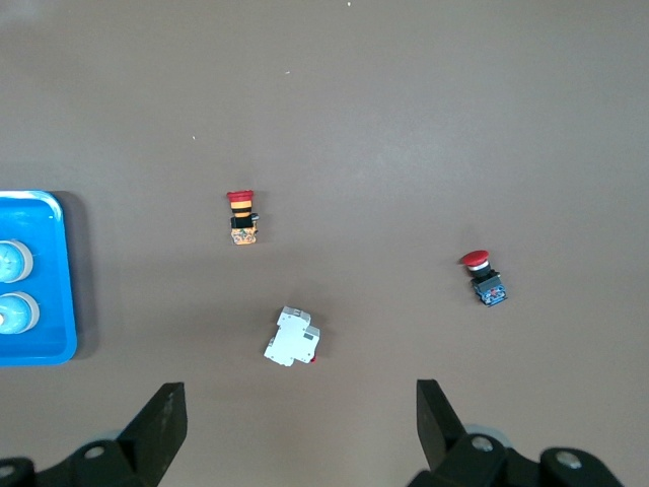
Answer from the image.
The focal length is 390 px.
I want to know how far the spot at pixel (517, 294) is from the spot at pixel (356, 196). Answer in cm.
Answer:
roughly 28.9 centimetres
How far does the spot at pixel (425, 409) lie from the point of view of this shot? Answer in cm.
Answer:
Maybe 13.4 centimetres.
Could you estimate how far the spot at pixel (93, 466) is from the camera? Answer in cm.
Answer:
It's about 9.8 centimetres away.
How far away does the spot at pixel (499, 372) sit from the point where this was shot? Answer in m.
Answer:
0.613 metres, roughly.
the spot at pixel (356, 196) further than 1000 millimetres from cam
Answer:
no
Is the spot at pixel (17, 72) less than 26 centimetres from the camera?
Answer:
no
